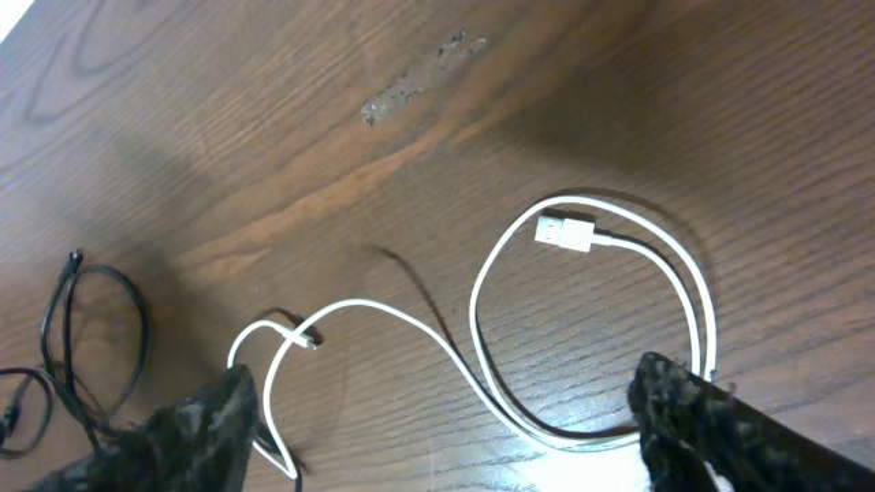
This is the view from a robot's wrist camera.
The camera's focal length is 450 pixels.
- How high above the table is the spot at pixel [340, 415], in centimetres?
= 0.0
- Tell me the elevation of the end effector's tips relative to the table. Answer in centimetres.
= 13.2
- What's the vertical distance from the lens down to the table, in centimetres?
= 21.8
